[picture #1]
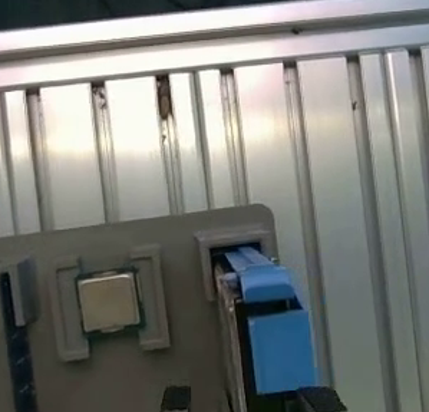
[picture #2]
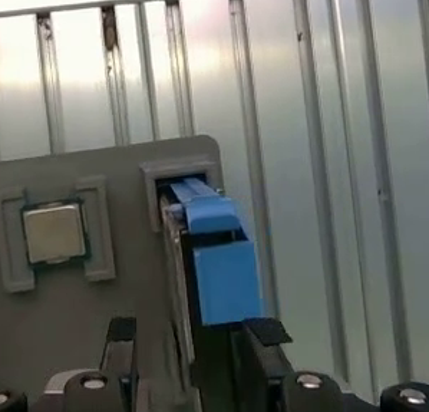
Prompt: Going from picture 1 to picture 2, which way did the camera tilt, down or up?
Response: down

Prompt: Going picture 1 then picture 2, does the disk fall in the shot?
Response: no

